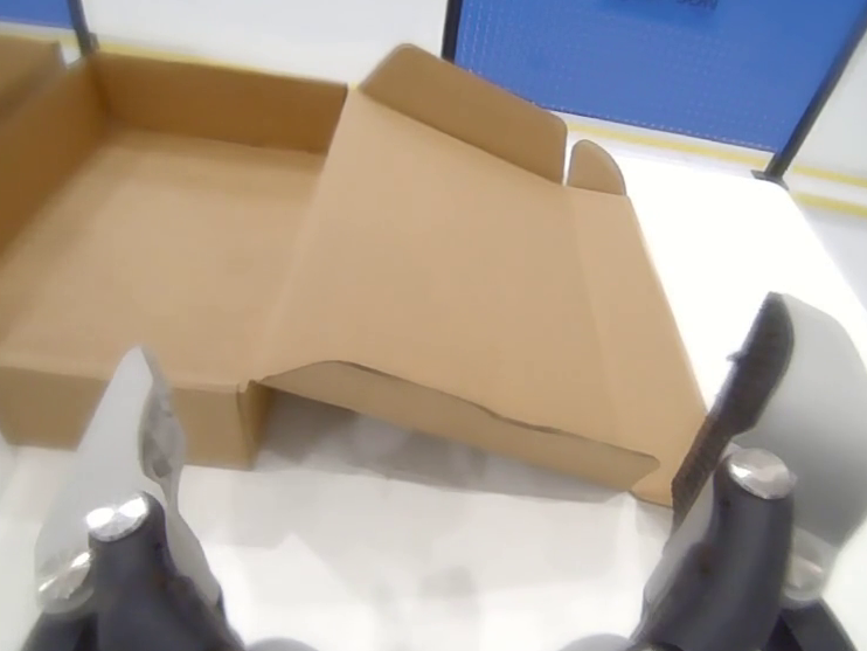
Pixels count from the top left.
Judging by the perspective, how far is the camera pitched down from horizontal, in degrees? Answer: 46
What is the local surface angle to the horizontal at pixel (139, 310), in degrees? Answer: 0
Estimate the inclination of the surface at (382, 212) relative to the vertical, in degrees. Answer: 75
